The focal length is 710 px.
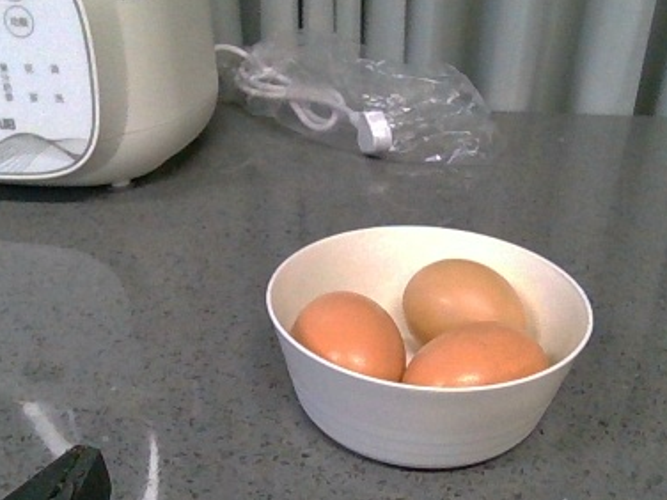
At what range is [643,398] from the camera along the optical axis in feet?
0.940

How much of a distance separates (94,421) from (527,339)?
167 millimetres

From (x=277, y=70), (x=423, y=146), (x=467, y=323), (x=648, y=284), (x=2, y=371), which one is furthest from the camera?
(x=277, y=70)

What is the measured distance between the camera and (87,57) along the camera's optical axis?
0.407 metres

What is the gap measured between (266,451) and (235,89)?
49.0 cm

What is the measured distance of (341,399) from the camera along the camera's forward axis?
23.0 cm

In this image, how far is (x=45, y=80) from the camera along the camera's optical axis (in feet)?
1.356

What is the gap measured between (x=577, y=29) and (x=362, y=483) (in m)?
0.567

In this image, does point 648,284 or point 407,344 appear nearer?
point 407,344

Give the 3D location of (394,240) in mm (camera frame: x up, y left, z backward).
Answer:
(4, -27, -316)

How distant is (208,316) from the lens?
340mm

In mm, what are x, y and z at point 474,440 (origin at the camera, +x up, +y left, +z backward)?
(-64, -47, -232)

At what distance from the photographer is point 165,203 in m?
0.469

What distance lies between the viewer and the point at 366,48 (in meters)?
0.644

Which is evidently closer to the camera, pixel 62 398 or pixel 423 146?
pixel 62 398

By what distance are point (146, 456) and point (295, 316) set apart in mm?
76

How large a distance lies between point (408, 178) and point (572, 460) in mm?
299

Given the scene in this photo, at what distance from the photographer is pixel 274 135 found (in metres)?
0.608

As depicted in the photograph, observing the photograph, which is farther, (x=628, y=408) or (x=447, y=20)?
(x=447, y=20)

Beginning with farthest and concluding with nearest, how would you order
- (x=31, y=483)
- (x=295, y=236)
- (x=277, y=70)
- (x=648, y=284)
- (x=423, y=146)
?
(x=277, y=70)
(x=423, y=146)
(x=295, y=236)
(x=648, y=284)
(x=31, y=483)

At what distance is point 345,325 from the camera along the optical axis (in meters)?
0.256

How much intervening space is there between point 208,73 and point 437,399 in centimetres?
39.2

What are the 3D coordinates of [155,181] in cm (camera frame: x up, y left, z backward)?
(4.8, 12.6, -50.4)
